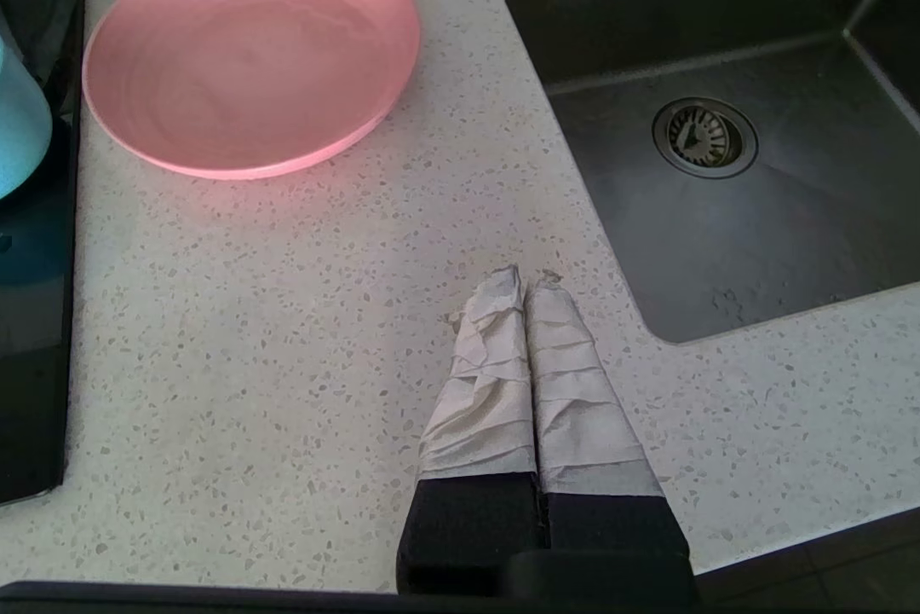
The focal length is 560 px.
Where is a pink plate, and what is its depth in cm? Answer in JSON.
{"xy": [249, 78], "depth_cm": 36.3}
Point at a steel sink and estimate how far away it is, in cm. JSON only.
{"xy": [768, 230], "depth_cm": 56.4}
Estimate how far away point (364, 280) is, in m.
0.297
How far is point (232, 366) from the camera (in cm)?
27.6
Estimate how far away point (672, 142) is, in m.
0.623
